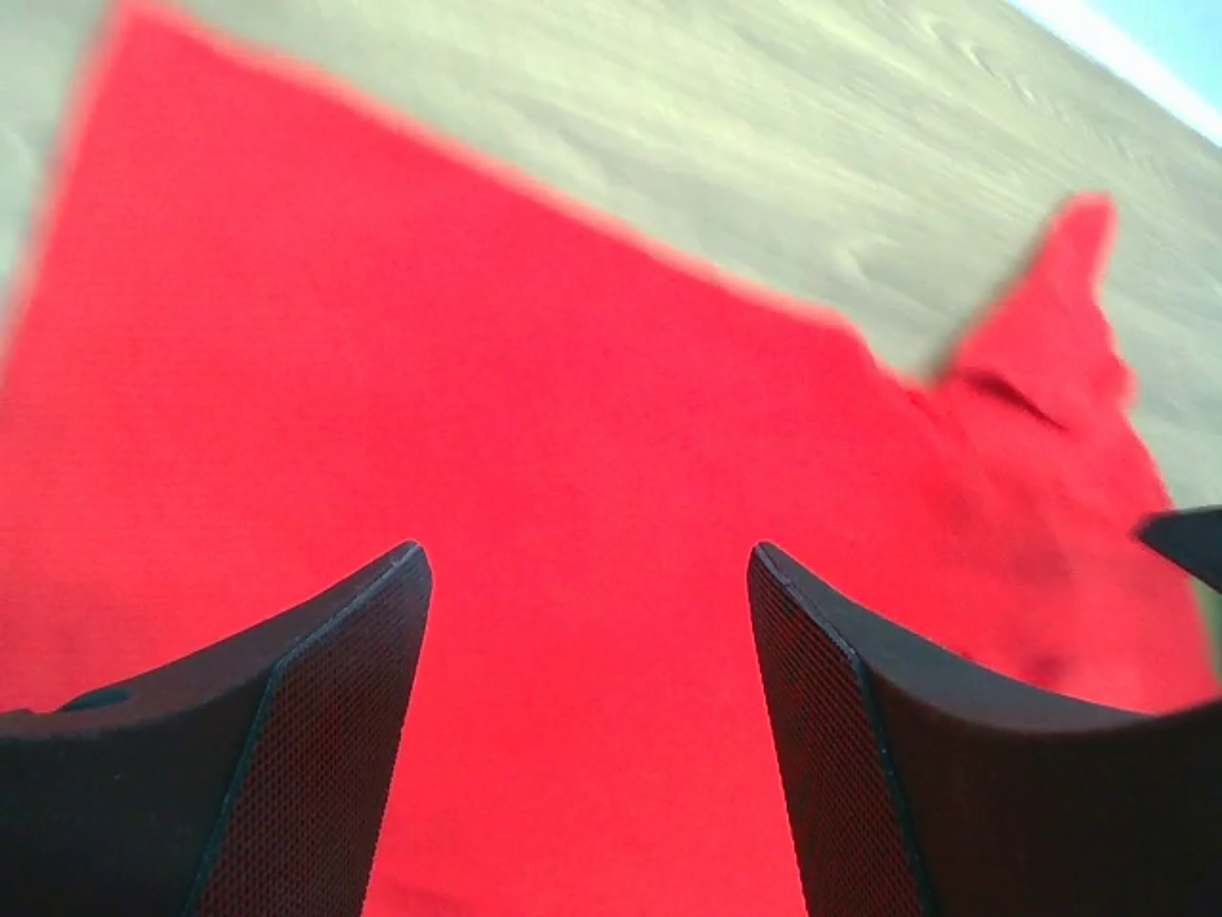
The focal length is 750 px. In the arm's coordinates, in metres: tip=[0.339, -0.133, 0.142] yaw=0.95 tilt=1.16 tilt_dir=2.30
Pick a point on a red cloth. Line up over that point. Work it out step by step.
Red cloth: at (312, 344)
Going straight down, the gripper lands at: (437, 595)
Error right in the image: about -0.047 m
Error up in the image: about 0.082 m
Image right, in the arm's axes = (cos(yaw), sin(yaw)) = (cos(0.95), sin(0.95)) = (0.582, 0.813)
Image up, in the arm's axes = (-sin(yaw), cos(yaw)) = (-0.813, 0.582)
Move = error right * image right + error up * image up = -0.047 * (0.582, 0.813) + 0.082 * (-0.813, 0.582) = (-0.094, 0.010) m
Target = tip + move = (0.339, -0.133) + (-0.094, 0.010) = (0.245, -0.123) m
Distance to move = sqrt((-0.094)^2 + 0.010^2) = 0.095 m
Lined up before the move (within 0.02 m)? 0.095 >= 0.02, so no
